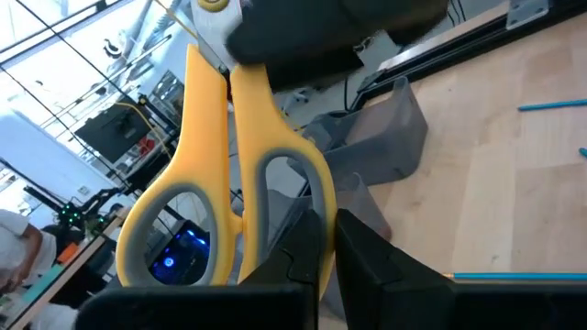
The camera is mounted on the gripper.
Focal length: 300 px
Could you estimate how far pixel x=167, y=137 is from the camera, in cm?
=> Somewhere near 261.3 cm.
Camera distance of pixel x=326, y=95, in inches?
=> The depth is 152.8 in.
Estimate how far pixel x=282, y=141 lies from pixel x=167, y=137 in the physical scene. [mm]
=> It comes to 2766 mm.
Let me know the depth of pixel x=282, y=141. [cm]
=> It's 10.1 cm away.
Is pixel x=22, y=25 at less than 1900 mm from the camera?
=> no
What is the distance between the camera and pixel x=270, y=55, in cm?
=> It's about 8.9 cm away.
